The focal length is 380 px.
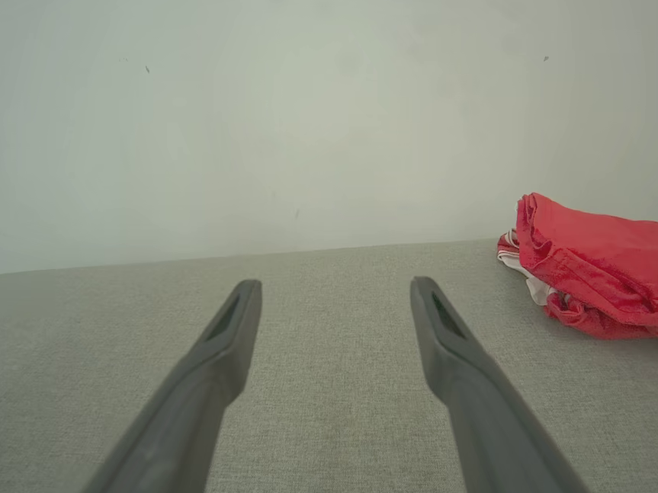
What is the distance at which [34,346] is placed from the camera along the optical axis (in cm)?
35.4

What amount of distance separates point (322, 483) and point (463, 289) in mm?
226

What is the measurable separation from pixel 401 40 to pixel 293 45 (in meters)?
0.15

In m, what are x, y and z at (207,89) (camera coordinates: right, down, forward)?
(-0.181, -0.235, 0.586)

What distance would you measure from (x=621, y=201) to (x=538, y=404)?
0.52 meters

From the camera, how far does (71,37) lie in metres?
0.58

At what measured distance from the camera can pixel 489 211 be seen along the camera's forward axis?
24.02 inches

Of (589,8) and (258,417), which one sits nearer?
(258,417)

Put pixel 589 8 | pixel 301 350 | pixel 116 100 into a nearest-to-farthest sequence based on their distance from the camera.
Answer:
pixel 301 350 < pixel 589 8 < pixel 116 100

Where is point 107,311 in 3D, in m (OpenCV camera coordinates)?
(-0.232, 0.068, 0.395)

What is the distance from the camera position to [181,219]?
0.68 metres

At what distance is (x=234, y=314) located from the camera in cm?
9.4

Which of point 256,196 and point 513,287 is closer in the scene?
point 513,287

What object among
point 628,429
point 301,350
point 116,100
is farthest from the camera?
point 116,100

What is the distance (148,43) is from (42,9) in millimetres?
164

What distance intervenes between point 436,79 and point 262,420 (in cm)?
50.8

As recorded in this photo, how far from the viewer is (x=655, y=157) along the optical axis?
1.798 ft

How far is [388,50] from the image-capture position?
1.769 ft

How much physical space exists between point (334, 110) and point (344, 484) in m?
0.51

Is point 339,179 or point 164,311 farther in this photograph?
point 339,179

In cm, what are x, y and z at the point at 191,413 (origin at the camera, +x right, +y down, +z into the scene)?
(-2.5, 3.1, 6.7)

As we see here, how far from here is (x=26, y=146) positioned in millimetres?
656

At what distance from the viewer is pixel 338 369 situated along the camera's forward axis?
0.907 ft
